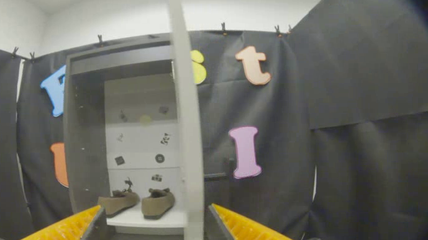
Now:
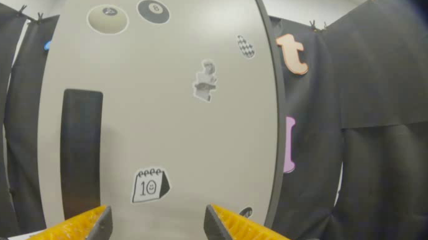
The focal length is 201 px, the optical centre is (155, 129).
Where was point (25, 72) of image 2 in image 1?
[28, 106]
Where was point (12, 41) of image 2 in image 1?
[13, 80]
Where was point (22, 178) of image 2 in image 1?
[37, 193]
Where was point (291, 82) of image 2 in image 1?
[252, 93]
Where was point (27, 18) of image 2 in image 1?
[21, 58]
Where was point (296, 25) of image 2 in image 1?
[260, 33]
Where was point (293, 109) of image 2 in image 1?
[255, 118]
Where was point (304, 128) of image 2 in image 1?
[268, 134]
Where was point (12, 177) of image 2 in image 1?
[29, 193]
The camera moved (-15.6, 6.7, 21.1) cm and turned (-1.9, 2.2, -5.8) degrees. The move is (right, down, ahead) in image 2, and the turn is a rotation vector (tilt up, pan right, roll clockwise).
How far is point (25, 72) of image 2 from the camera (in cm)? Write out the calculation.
Same point in image 1: (28, 106)
Lens distortion: too large to triangulate
Depth ~ 86.5 cm
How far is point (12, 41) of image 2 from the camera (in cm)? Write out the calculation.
Same point in image 1: (13, 80)
Lens distortion: too large to triangulate
Depth ~ 78.9 cm
